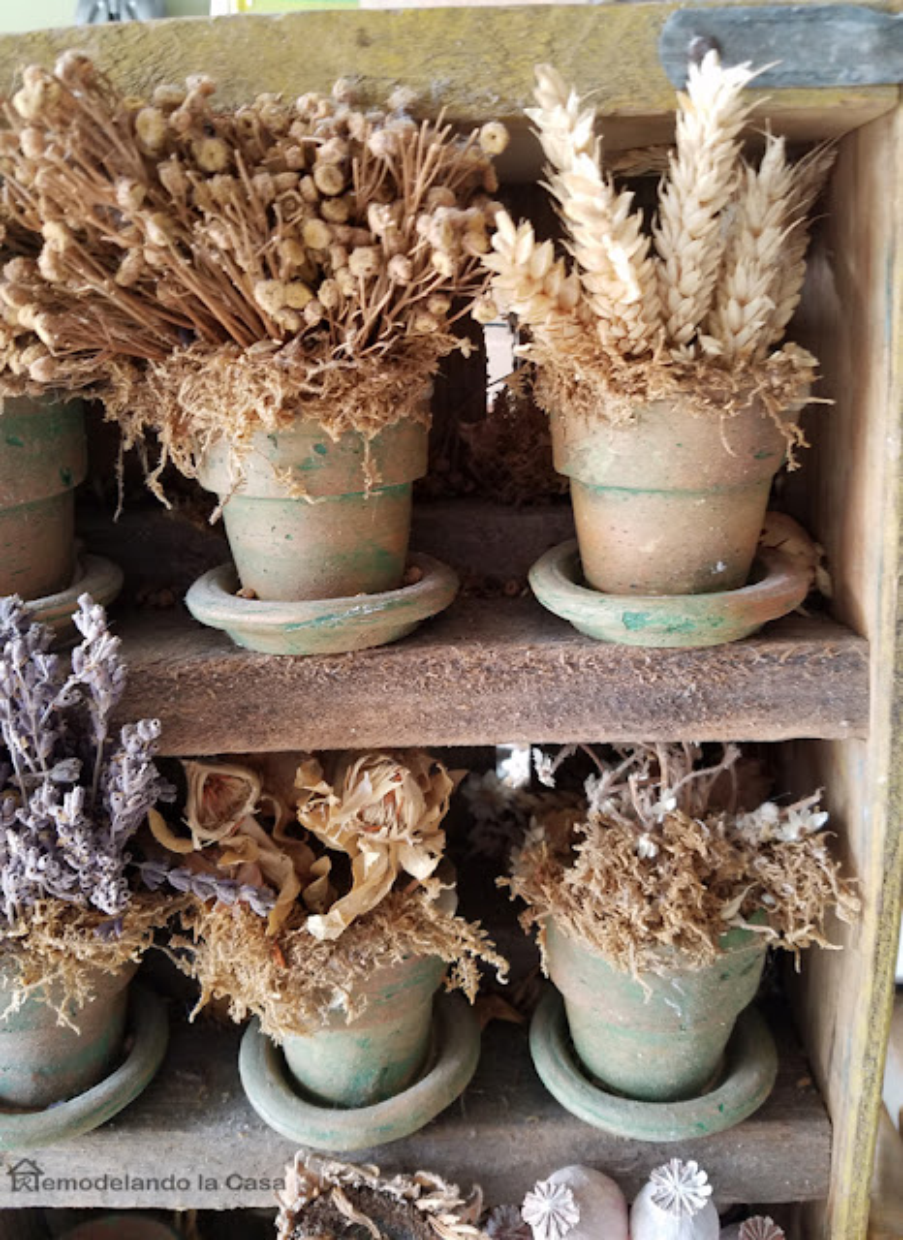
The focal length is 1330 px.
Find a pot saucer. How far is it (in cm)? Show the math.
Position in the image: (669, 609)
Endpoints: (537, 597), (799, 603)
Size in pixels = √((799 − 537)² + (603 − 597)²) = 262 px
Actual size ≈ 7.8 cm
Depth = focal length × actual size ÷ size in pixels = 1330 × 7.8 ÷ 262 = 39.6 cm
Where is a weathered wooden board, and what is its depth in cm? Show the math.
Position in the image: (493, 686)
Endpoints: (126, 692), (865, 681)
Size in pixels = √((865 − 126)² + (692 − 681)²) = 739 px
Actual size ≈ 22.4 cm
Depth = focal length × actual size ÷ size in pixels = 1330 × 22.4 ÷ 739 = 40.3 cm
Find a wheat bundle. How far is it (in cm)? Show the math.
Position in the image: (667, 270)
Endpoints: (605, 413), (741, 68)
Size in pixels = √((741 − 605)² + (413 − 68)²) = 371 px
Actual size ≈ 10.1 cm
Depth = focal length × actual size ÷ size in pixels = 1330 × 10.1 ÷ 371 = 36.2 cm
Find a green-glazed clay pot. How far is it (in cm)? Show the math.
Position in the image: (669, 495)
Endpoints: (574, 512), (776, 471)
Size in pixels = √((776 − 574)² + (512 − 471)²) = 206 px
Actual size ≈ 6.1 cm
Depth = focal length × actual size ÷ size in pixels = 1330 × 6.1 ÷ 206 = 39.4 cm
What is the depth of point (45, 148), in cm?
32.9
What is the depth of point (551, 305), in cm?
35.3
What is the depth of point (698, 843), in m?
0.424
